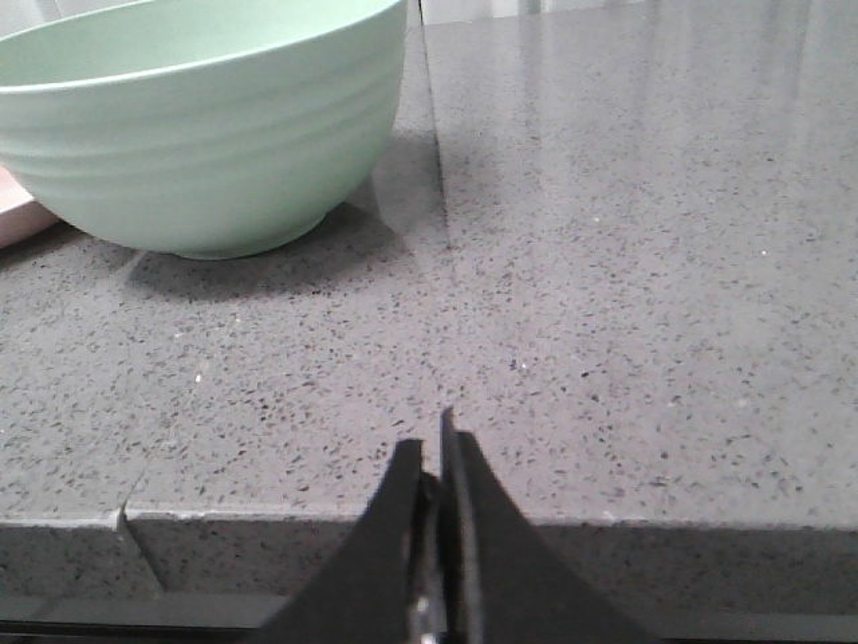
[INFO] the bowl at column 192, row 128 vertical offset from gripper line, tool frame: up: 0.048 metres
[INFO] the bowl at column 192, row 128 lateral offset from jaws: left: 0.083 metres
